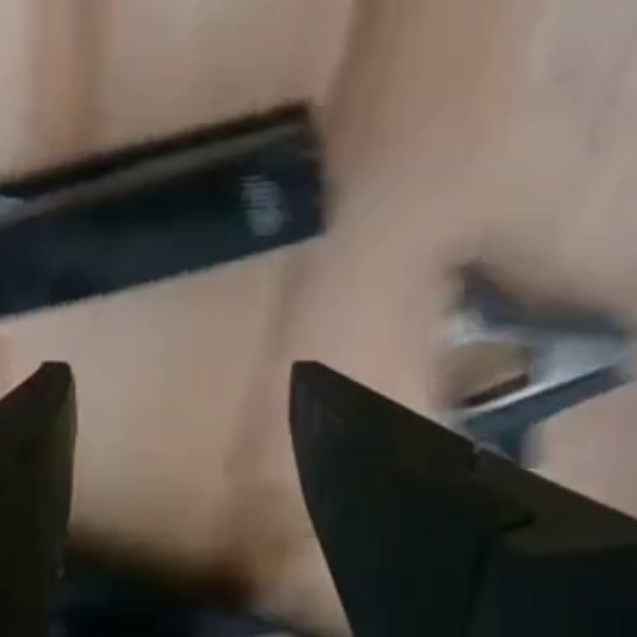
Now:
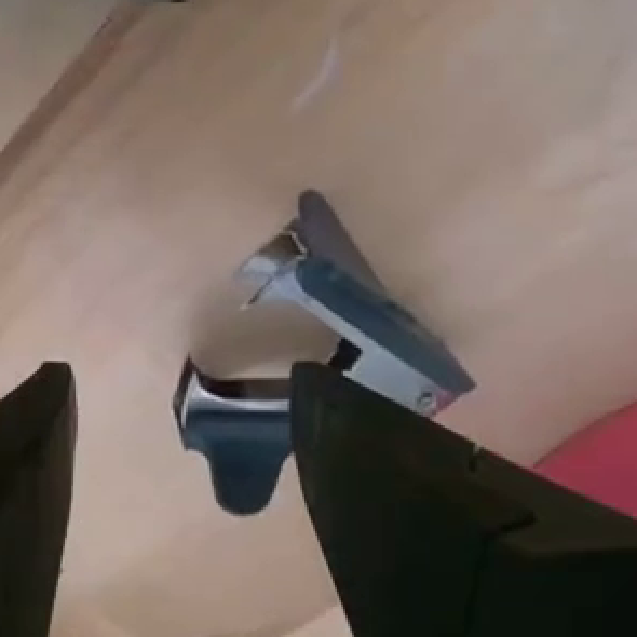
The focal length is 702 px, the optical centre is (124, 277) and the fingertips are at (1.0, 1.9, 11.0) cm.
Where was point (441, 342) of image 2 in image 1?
[602, 313]
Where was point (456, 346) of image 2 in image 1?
[626, 305]
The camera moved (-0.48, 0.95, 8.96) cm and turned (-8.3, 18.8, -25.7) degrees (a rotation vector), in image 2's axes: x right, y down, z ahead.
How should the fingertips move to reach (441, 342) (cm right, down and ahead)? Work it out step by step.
Same point in image 1: (602, 313)
Lens distortion: small
Corrected for the turn = (602, 313) rotated by (8.3, -18.8, 25.7) degrees = (290, 343)
Disparity in x = 290 - 441 = -151 px
Pixels from centre = 290 - 124 = 166 px
Depth = (focal length · move right - pixels from centre · move ahead) / disparity = (702 · (-0.48) - 166 · 8.96) / (-151) = (-336.96 - 1487.36) / (-151) = -1824.32 / (-151) = 12.1 cm
Right of the camera = (x - centre x) · depth / focal length = (441 - 124) · 12.1 / 702 = 5.5 cm
Down from the camera = (y - centre y) · depth / focal length = (342 - 277) · 12.1 / 702 = 1.1 cm
From the fingertips = (right, down, depth) - fingertips = (5.5, 1.1, 12.1) - (1.0, 1.9, 11.0) = (4.5, -0.8, 1.1) cm
Between the fingers? maybe
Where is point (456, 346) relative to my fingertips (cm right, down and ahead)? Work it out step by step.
Same point in image 1: (626, 305)
Lens distortion: small
Corrected for the turn = (626, 305) rotated by (8.3, -18.8, 25.7) degrees = (308, 344)
Disparity in x = 308 - 456 = -148 px
Pixels from centre = 308 - 124 = 184 px
Depth = (focal length · move right - pixels from centre · move ahead) / disparity = (702 · (-0.48) - 184 · 8.96) / (-148) = (-336.96 - 1648.64) / (-148) = -1985.6 / (-148) = 13.4 cm
Right of the camera = (x - centre x) · depth / focal length = (456 - 124) · 13.4 / 702 = 6.3 cm
Down from the camera = (y - centre y) · depth / focal length = (346 - 277) · 13.4 / 702 = 1.3 cm
From the fingertips = (right, down, depth) - fingertips = (6.3, 1.3, 13.4) - (1.0, 1.9, 11.0) = (5.3, -0.6, 2.4) cm
Between the fingers? no
